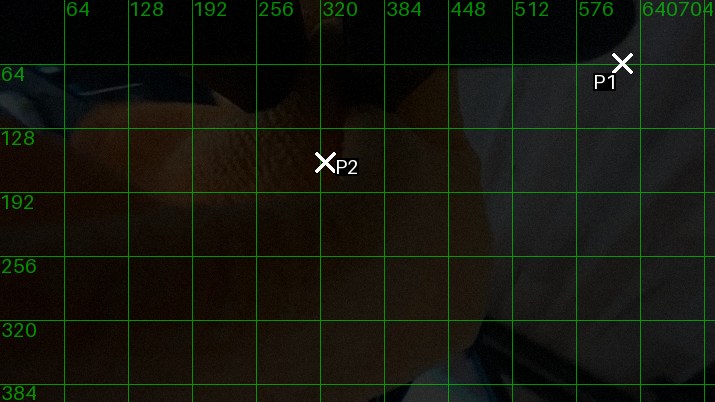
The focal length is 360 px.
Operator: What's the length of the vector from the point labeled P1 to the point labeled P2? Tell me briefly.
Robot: 31.5 cm or so.
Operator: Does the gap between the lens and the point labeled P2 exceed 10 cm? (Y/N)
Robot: N
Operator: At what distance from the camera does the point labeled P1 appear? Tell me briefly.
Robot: Looks like 28.1 cm.
